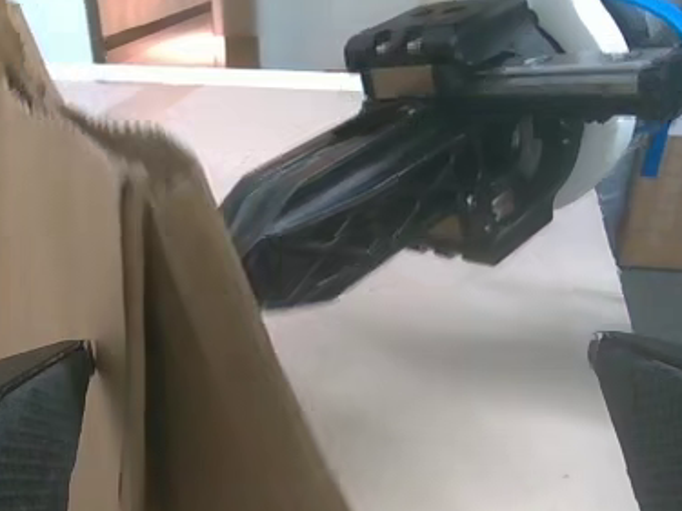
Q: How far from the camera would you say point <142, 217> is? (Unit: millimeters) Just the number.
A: 88
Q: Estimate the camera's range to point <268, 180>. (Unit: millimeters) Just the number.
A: 156
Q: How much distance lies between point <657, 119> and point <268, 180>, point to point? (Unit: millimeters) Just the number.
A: 83
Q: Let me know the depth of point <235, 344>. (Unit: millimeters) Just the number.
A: 95
